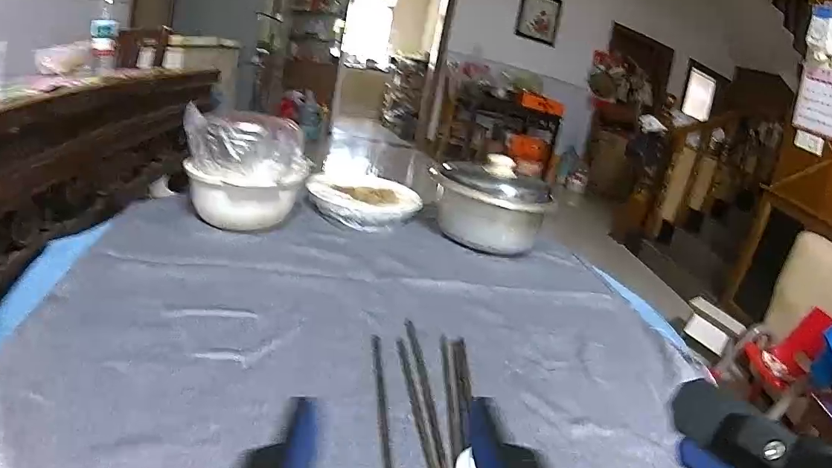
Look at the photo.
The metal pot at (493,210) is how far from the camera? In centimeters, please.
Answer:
67.2 cm.
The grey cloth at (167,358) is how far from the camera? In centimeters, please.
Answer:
36.6 cm.
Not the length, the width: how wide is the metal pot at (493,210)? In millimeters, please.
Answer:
188 mm.
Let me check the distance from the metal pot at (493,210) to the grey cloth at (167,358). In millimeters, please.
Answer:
503 mm.
